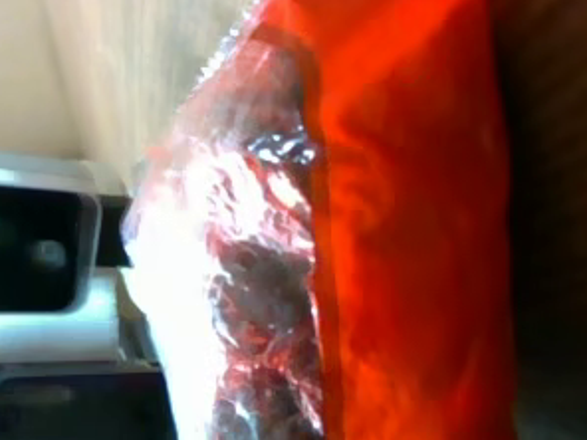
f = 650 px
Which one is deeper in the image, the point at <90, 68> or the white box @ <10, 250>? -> the point at <90, 68>
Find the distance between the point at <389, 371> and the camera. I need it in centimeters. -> 5.9 centimeters
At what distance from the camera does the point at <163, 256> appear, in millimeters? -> 76 millimeters
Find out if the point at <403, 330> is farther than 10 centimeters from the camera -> no
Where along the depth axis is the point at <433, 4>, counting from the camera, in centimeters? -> 6.6 centimeters
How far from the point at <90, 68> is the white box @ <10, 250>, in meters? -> 0.332 meters
